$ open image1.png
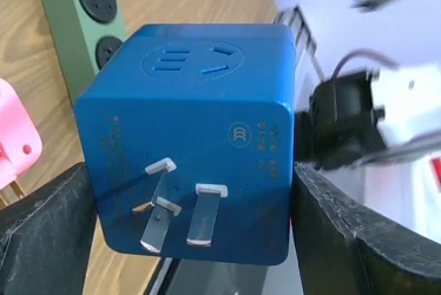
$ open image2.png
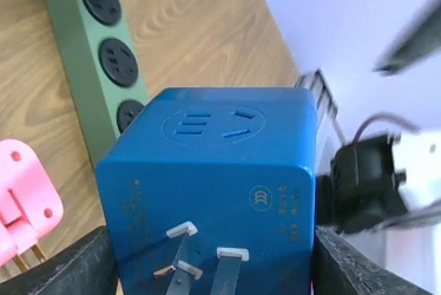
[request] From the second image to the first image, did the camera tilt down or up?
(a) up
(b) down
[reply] b
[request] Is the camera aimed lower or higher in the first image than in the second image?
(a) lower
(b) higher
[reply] a
